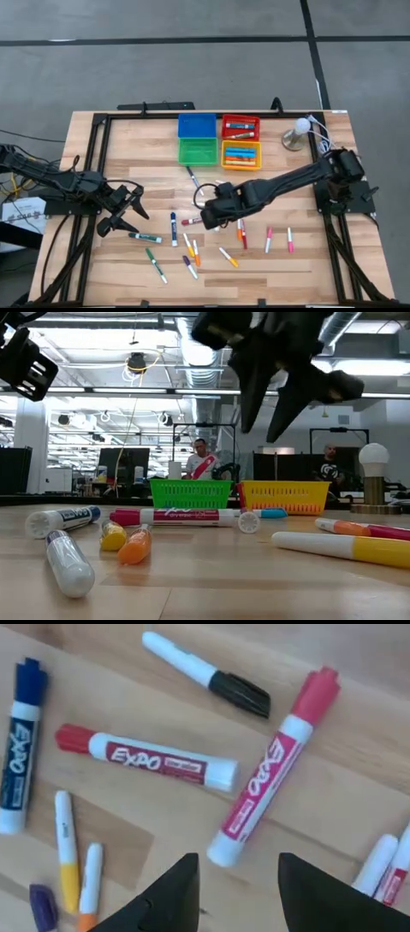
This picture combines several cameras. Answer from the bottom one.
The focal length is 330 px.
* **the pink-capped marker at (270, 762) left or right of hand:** Right
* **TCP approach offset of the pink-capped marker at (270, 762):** 76 mm
